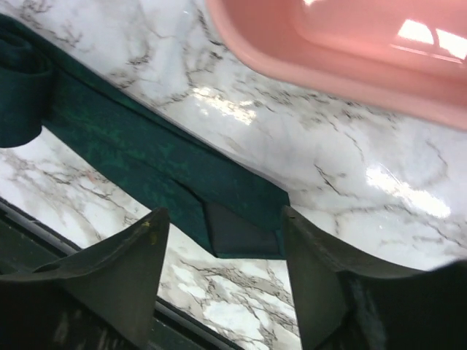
1. Would tapping the pink tray at (391, 55) from the left move it closer to the middle of the image?
No
2. If this image were projected onto a see-through screen, is the pink tray at (391, 55) on the right or left for viewers behind the screen?
Left
